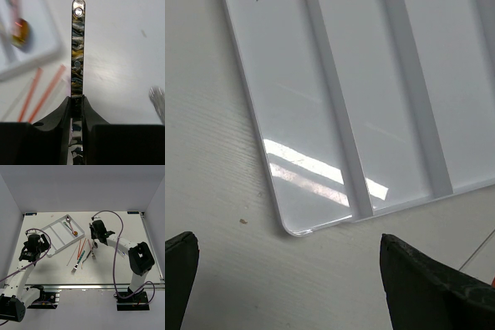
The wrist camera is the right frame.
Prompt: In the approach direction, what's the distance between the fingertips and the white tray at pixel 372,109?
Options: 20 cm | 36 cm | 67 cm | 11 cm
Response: 20 cm

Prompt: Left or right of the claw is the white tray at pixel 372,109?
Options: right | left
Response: right

